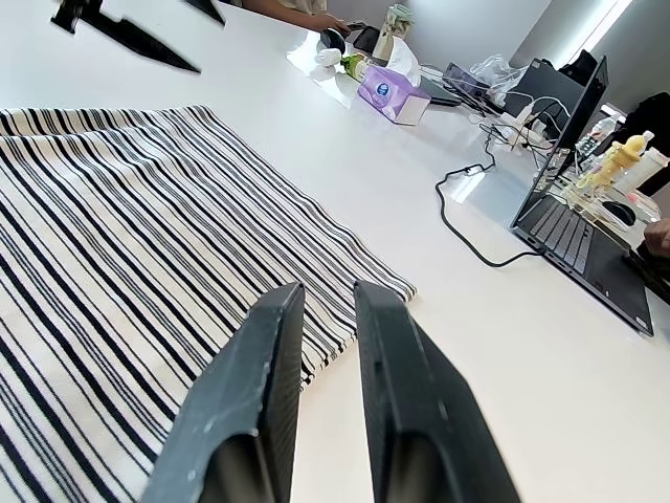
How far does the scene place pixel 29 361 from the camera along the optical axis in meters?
0.158

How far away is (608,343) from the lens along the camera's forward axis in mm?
422

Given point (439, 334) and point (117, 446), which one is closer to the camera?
point (117, 446)

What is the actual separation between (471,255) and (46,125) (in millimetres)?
469

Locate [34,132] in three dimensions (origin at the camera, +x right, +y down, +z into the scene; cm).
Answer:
(-24.3, -11.2, 25.4)

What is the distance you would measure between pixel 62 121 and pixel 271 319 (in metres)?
0.332

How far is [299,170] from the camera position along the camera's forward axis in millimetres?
395

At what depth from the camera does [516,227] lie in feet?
1.742

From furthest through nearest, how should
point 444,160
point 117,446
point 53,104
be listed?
point 444,160 → point 53,104 → point 117,446

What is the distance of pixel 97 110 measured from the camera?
306 millimetres

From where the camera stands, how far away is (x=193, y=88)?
0.420 meters

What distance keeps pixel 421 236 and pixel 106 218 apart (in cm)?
33.1

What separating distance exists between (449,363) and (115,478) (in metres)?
0.164

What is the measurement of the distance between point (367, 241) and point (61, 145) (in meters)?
0.287

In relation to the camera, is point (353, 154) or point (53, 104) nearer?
point (53, 104)

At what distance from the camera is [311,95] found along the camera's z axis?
1.929 ft

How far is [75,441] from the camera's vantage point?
0.145 m

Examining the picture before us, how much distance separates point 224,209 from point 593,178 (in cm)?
86.0

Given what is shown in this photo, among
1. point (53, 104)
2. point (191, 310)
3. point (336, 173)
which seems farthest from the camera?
point (336, 173)

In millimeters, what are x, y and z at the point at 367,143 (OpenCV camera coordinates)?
(59, -219, 547)

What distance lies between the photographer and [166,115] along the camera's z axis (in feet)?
1.159

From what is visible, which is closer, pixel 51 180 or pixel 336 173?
pixel 51 180

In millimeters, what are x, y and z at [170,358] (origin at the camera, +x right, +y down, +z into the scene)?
(-96, 52, 187)
